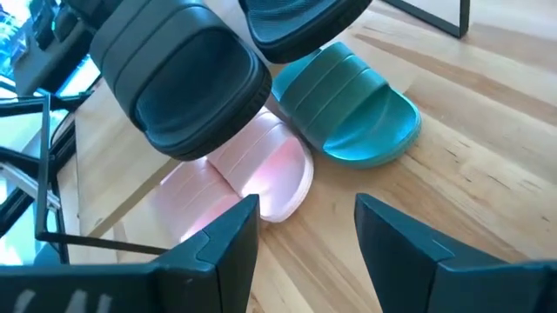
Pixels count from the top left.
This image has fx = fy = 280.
Robot, how far forward along the gripper's axis is the pink slide seen at (257, 174) from your fingertips, in metres? Just the number. 0.186
